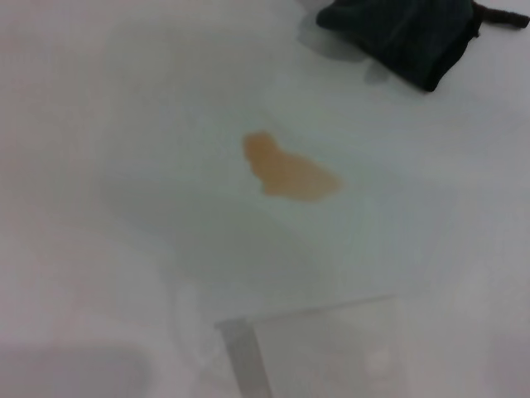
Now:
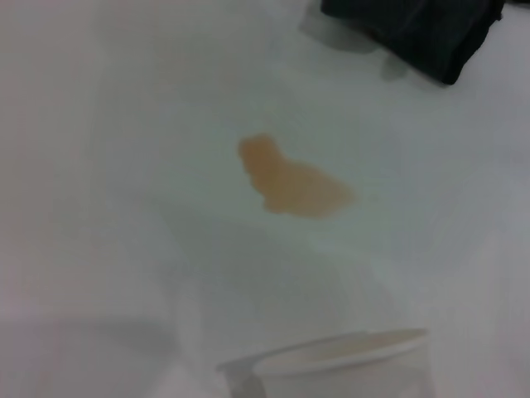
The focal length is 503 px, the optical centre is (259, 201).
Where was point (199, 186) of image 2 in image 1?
[205, 171]
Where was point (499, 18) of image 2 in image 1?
[477, 35]
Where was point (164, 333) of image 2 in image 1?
[170, 294]
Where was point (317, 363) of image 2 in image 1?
[305, 326]
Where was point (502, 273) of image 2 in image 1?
[473, 256]
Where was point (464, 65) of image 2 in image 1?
[444, 74]
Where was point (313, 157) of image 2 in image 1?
[306, 150]
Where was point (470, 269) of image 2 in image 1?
[445, 252]
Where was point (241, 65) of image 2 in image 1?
[244, 69]
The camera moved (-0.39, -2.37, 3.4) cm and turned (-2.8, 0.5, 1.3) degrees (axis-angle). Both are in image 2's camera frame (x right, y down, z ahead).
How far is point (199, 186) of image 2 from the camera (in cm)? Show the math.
In image 1: (205, 171)
Lens distortion: small
Without the rotation = (205, 171) rotated by (2.8, -0.5, -1.3) degrees = (199, 147)
Parallax in y = 147 - 186 = -39 px
Pixels from centre = 147 - 201 = -54 px
Depth = (focal length * move down - pixels from centre * move ahead) / parallax = (503 * (-2.37) - (-54) * 3.4) / (-39) = (-1192.11 - (-183.6)) / (-39) = -1008.51 / (-39) = 25.9 cm
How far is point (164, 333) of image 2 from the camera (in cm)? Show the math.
In image 1: (170, 294)
Lens distortion: small
Without the rotation = (170, 294) rotated by (2.8, -0.5, -1.3) degrees = (168, 271)
Parallax in y = 271 - 333 = -62 px
Pixels from centre = 271 - 201 = 70 px
Depth = (focal length * move down - pixels from centre * move ahead) / parallax = (503 * (-2.37) - 70 * 3.4) / (-62) = (-1192.11 - 238) / (-62) = -1430.11 / (-62) = 23.1 cm
